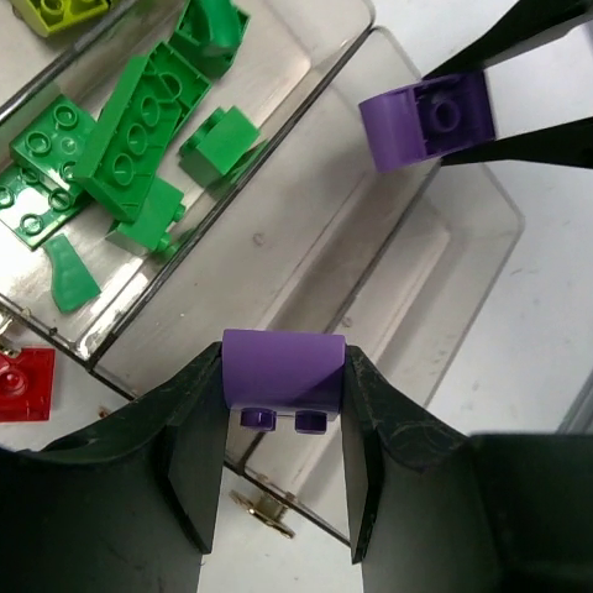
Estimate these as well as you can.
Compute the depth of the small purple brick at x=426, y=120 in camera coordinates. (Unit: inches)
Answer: I'd say 8.4 inches.
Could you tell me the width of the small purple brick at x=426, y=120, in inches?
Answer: 1.3 inches
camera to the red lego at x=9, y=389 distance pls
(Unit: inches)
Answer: Its depth is about 8.0 inches.
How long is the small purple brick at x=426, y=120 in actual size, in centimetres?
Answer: 5.7 centimetres, roughly.
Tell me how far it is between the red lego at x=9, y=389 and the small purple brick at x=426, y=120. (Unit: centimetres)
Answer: Around 21.4 centimetres.
